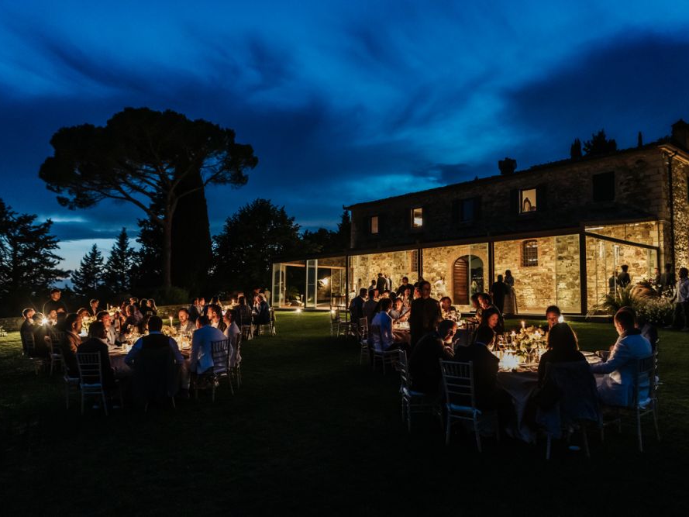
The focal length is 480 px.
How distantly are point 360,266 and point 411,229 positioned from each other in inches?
130

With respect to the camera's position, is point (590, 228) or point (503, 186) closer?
point (590, 228)

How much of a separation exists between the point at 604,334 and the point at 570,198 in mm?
8982

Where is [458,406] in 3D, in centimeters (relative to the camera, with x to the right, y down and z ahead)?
(107, 139, 444)

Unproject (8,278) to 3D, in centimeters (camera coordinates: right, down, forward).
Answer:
(-1595, 96, 2319)

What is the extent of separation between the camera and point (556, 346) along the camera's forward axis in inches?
164

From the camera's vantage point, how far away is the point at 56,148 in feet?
76.6

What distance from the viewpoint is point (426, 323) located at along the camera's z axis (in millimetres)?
6972

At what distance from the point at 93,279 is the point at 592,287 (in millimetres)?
34337

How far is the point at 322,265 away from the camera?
85.2ft

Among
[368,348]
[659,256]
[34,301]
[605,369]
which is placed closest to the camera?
[605,369]

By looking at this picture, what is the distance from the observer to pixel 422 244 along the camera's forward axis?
1932 cm

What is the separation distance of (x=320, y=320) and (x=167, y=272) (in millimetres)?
9796

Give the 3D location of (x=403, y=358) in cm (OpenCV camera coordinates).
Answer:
(63, 107, 510)

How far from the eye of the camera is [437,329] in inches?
251

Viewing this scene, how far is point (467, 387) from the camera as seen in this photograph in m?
4.34

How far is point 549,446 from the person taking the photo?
4.05 metres

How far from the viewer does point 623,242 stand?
635 inches

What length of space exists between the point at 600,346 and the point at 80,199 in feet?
77.3

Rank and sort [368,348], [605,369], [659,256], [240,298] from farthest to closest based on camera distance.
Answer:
1. [659,256]
2. [240,298]
3. [368,348]
4. [605,369]

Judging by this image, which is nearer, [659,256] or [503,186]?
[659,256]

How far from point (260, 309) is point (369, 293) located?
12.5 feet

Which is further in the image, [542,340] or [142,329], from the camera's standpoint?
[142,329]
